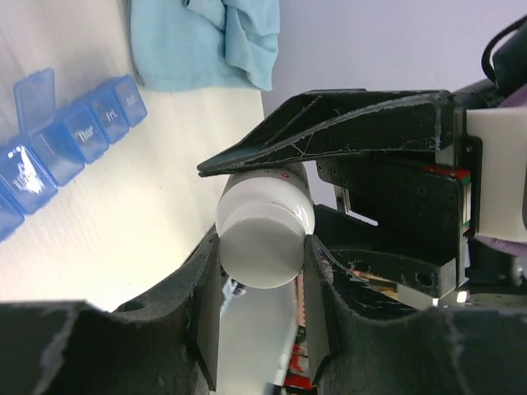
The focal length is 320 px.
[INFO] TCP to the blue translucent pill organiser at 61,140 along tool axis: 90 mm
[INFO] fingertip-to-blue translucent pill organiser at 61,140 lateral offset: 139 mm to the left
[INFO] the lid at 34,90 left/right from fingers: 129 mm to the left
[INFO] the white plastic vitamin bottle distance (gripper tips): 21 mm
